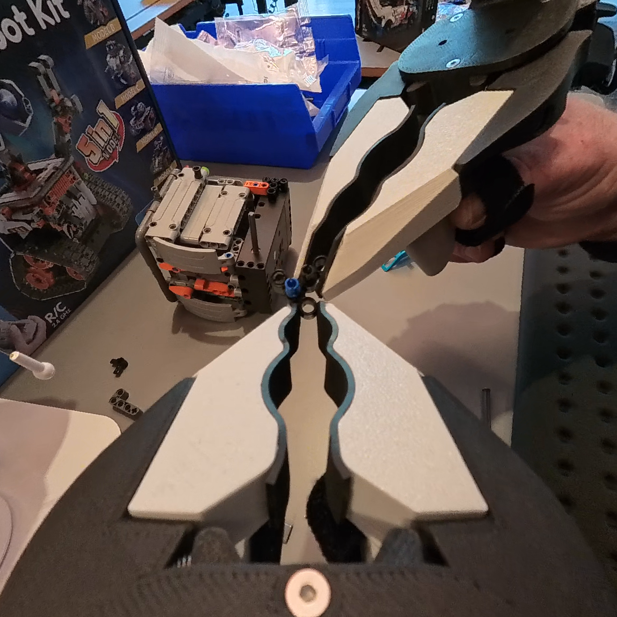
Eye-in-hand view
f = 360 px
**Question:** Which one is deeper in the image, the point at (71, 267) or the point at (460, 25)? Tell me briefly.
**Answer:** It would be the point at (71, 267).

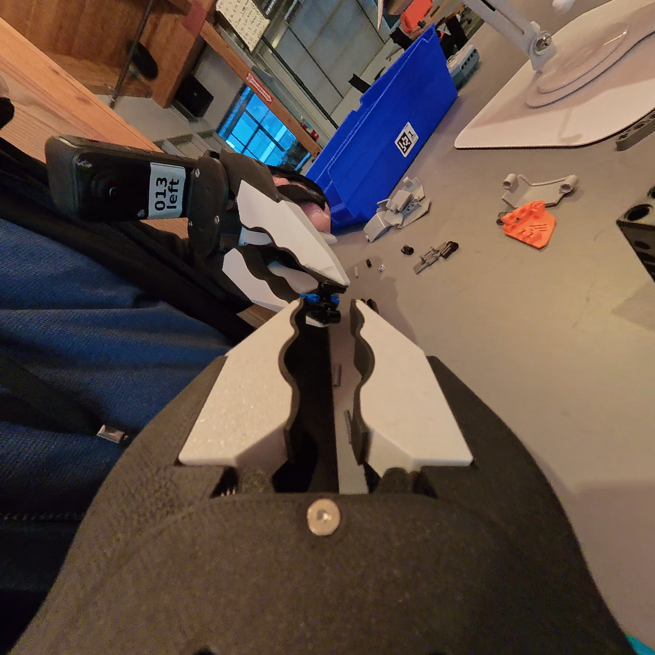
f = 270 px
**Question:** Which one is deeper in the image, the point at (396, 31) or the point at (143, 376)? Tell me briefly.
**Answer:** It would be the point at (396, 31).

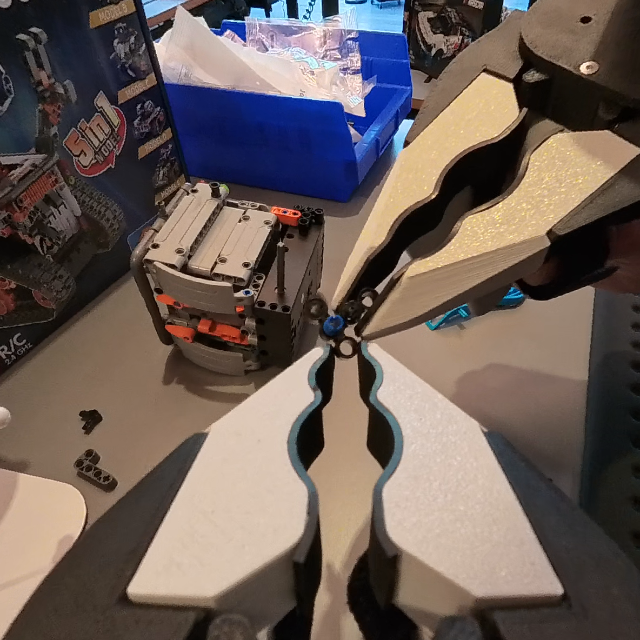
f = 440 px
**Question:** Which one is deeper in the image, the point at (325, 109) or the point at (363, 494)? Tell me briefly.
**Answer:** It would be the point at (325, 109).

